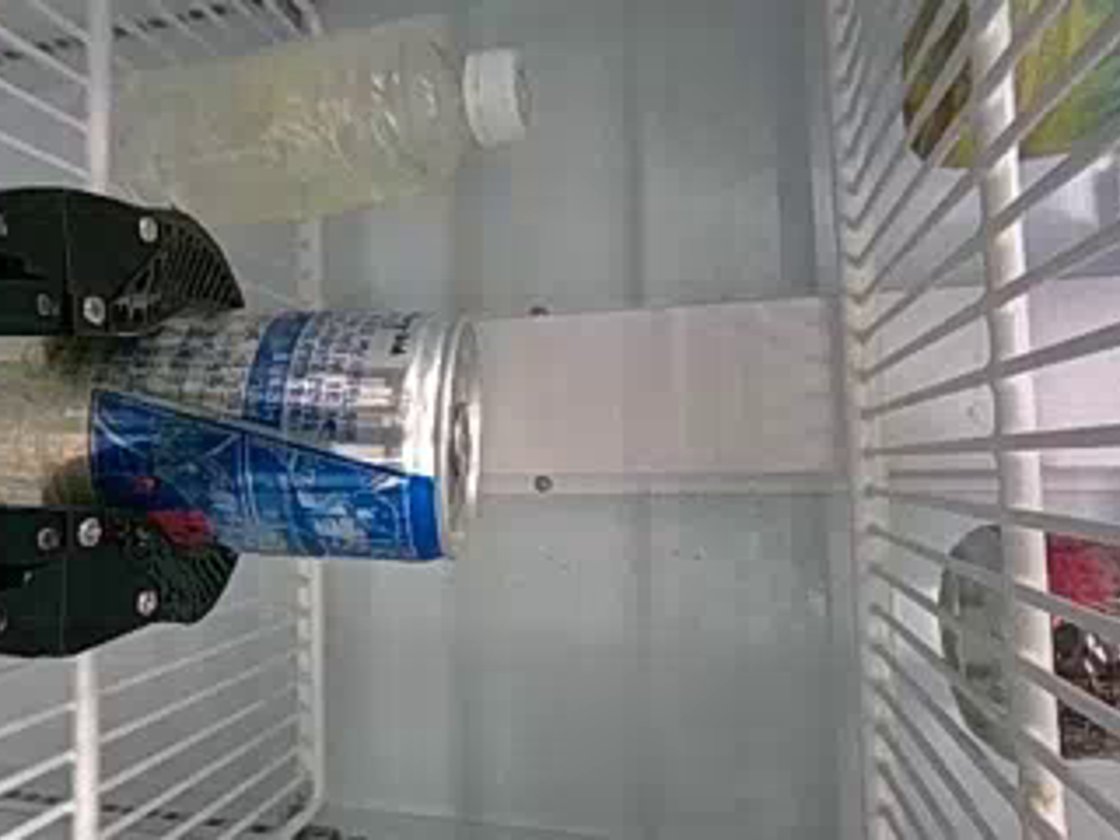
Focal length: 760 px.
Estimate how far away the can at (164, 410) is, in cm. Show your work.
Real size ≈ 4.0 cm
Endpoints: (164, 327), (164, 526)
Apparent size = 526 - 327 = 199 px
Distance = focal length · real size / apparent size = 760 · 4.0 / 199 = 15.3 cm
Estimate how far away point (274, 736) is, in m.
0.419
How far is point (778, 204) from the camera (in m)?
0.383
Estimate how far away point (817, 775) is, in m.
0.366
